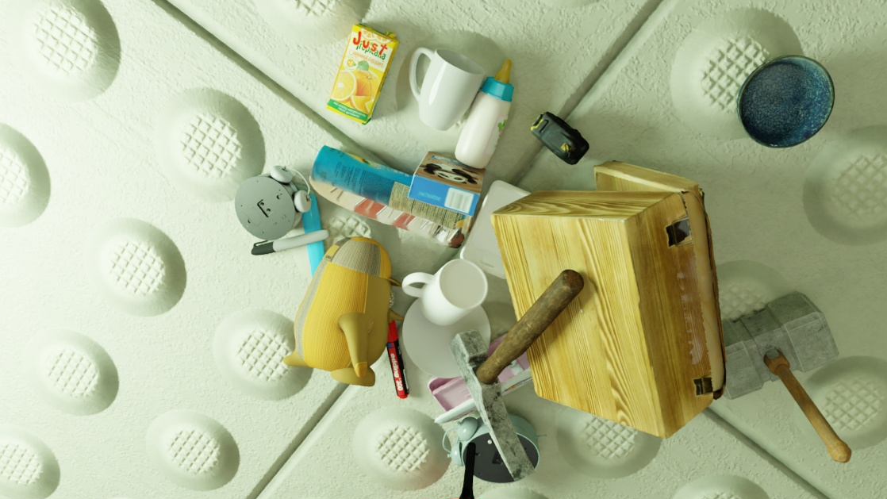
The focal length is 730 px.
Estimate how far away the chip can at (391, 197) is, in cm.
101.9
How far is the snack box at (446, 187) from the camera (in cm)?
96.3
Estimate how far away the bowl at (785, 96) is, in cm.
92.8
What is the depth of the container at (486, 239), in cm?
103.1
